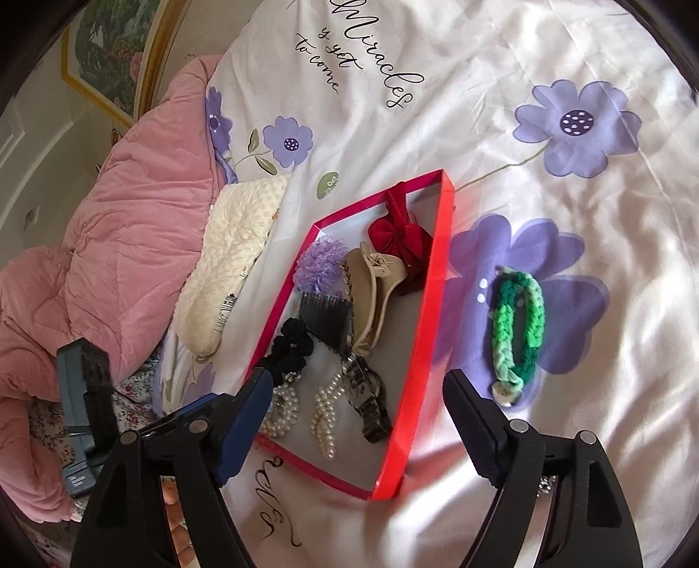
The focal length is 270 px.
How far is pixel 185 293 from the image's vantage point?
567 millimetres

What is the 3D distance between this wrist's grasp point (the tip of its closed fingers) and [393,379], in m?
0.068

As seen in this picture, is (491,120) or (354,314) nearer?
(354,314)

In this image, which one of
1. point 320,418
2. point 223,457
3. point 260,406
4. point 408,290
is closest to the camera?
point 223,457

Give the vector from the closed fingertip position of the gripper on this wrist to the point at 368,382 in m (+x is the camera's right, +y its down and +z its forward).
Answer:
(0.009, 0.025, 0.062)

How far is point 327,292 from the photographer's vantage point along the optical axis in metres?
0.300

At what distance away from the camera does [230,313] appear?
0.482 m

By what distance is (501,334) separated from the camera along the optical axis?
14.9 cm

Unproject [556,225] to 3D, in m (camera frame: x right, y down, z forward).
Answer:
(0.165, -0.060, 0.168)

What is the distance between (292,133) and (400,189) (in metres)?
0.396

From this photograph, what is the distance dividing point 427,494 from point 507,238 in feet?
0.628

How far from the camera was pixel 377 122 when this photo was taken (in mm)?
374

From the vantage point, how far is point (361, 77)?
1.097ft

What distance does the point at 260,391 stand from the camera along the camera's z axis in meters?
0.095

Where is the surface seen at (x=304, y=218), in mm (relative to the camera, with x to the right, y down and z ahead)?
(-92, -147, 466)

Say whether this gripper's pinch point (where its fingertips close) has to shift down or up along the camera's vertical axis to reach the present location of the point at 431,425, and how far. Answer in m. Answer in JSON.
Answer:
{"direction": "down", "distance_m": 0.042}

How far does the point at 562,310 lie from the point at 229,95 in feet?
2.356

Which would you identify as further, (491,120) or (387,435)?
(491,120)

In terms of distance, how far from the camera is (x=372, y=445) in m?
0.164

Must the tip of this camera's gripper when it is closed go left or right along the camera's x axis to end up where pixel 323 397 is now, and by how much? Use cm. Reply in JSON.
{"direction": "left", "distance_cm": 2.7}

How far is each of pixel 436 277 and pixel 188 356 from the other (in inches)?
23.86

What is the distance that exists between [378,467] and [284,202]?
20.01 inches

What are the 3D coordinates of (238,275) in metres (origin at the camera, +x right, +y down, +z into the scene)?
(-0.235, -0.048, 0.503)

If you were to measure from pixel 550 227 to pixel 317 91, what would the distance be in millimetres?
462

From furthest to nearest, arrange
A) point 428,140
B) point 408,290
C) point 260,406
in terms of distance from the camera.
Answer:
point 428,140 > point 408,290 > point 260,406

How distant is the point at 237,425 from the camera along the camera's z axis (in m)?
0.073

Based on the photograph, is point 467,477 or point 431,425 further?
point 431,425
